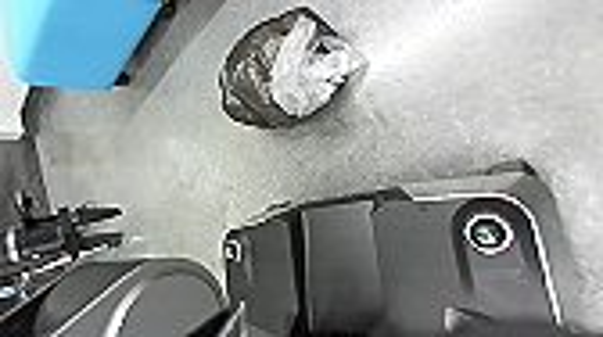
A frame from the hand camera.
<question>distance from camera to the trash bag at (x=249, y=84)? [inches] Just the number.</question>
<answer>29.6</answer>
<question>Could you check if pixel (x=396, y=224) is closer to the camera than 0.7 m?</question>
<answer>Yes.</answer>
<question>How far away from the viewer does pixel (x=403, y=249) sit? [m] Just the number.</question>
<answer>0.518</answer>
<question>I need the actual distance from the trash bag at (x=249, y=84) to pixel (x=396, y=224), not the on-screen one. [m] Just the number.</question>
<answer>0.456</answer>
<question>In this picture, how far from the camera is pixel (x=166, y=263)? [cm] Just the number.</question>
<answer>28.2</answer>
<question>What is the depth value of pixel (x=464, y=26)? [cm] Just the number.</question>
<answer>69.4</answer>
